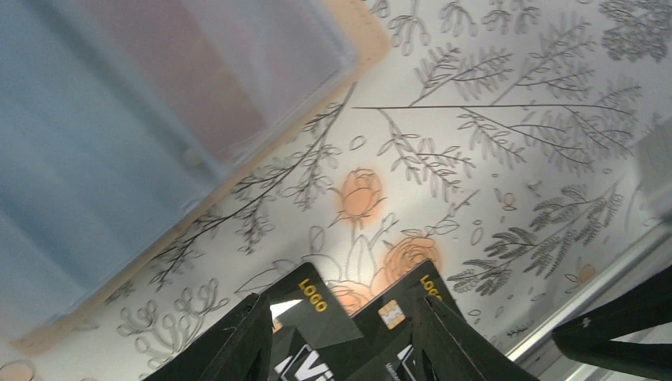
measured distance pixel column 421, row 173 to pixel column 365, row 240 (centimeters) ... 3.7
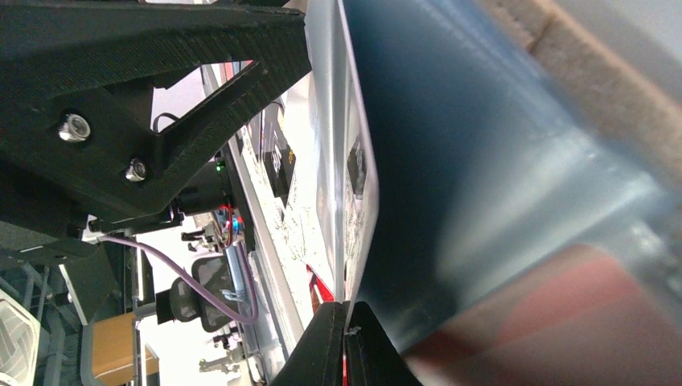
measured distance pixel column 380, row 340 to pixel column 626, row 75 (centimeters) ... 5.7
